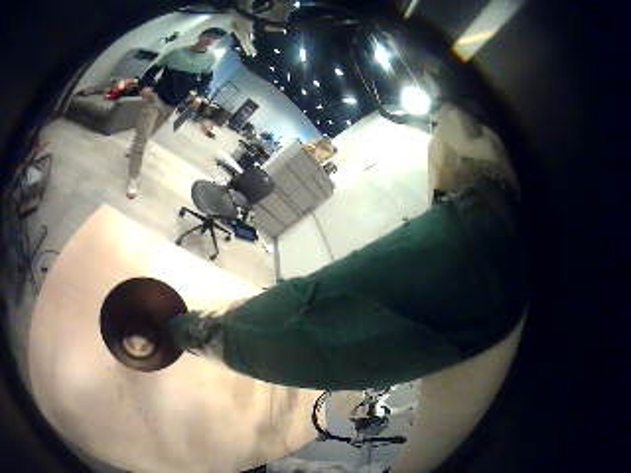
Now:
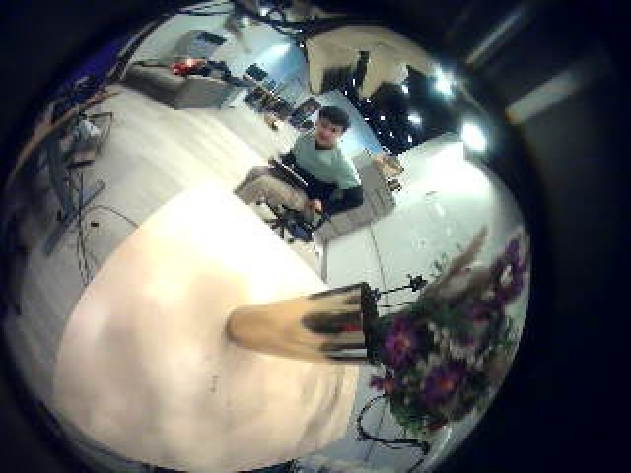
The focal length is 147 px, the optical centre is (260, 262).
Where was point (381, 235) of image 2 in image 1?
[326, 219]
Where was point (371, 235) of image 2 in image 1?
[316, 221]
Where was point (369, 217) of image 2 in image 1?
[311, 204]
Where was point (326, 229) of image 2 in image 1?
[271, 224]
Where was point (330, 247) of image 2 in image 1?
[279, 242]
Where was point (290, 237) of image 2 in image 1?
[236, 241]
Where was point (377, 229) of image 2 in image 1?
[321, 214]
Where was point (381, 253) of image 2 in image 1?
[328, 236]
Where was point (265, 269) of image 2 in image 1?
hidden
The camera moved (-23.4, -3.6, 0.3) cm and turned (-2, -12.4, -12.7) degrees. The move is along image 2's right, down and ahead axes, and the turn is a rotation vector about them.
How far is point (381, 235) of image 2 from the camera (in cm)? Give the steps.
Same point in image 1: (326, 219)
Lens distortion: too large to triangulate
Depth by eye ≈ 167.7 cm
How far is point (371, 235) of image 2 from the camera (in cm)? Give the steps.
Same point in image 1: (316, 221)
Lens distortion: too large to triangulate
Depth by eye ≈ 182.7 cm
